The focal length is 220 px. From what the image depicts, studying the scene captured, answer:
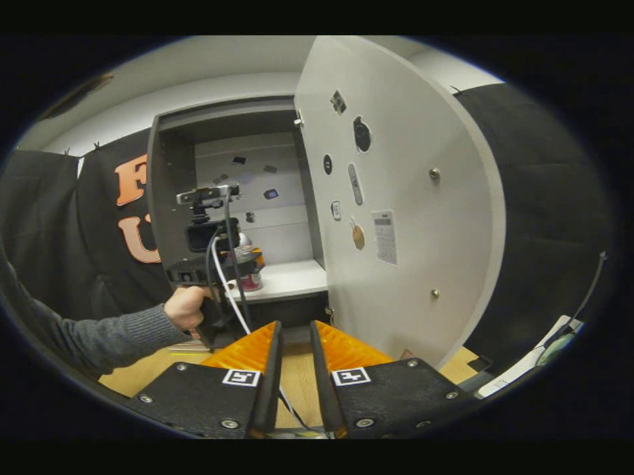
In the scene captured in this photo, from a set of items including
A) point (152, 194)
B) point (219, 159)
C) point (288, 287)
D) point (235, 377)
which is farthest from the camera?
point (219, 159)

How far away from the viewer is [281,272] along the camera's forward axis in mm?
697

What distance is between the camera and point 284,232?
2.686 ft

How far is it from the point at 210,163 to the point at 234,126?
219 mm

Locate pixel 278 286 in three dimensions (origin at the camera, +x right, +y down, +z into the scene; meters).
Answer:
(-0.105, 0.155, 0.559)

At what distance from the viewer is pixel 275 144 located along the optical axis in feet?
2.446

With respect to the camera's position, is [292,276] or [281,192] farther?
[281,192]

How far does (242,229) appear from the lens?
777 mm

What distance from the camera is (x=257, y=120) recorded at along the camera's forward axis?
0.533 metres

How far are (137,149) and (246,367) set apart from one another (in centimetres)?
131.4

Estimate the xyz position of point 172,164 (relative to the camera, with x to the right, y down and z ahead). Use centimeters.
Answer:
(-41.9, -25.3, 48.1)

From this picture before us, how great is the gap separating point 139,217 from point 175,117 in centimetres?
71.5

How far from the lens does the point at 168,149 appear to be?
44.0 cm

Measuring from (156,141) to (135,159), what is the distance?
2.290 ft

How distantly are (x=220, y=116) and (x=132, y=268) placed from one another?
966 mm

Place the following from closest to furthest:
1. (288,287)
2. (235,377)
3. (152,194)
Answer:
(235,377), (152,194), (288,287)

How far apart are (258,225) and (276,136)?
1.364ft

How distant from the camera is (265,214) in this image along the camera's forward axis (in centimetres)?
79.0

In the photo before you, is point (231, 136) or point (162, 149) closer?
point (162, 149)

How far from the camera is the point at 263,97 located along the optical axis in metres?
0.434

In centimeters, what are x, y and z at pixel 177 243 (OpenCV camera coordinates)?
(-39.0, 1.6, 50.0)

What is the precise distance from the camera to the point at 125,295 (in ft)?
2.429
